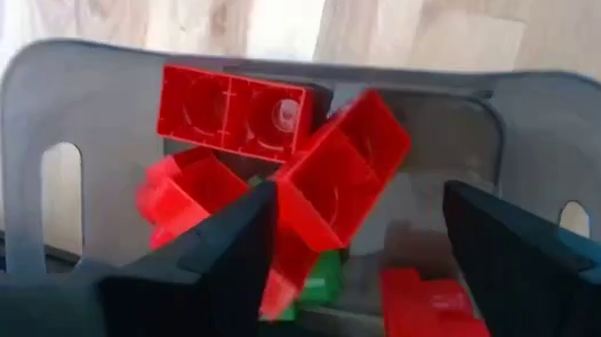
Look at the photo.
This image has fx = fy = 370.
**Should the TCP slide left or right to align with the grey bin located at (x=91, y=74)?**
Left.

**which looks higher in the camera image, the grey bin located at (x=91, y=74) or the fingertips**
The grey bin located at (x=91, y=74).

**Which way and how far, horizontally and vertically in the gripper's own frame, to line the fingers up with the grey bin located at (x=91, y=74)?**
Left: 111 millimetres / up: 26 millimetres.

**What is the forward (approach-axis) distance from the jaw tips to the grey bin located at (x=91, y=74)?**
62 millimetres.

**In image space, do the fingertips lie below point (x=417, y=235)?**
No.

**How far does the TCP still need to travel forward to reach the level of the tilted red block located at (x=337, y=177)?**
23 millimetres.

